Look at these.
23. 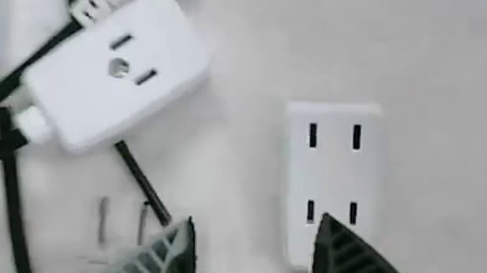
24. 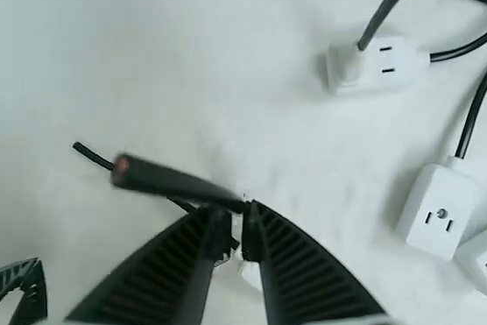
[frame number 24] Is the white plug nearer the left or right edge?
Right
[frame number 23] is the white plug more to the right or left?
Left
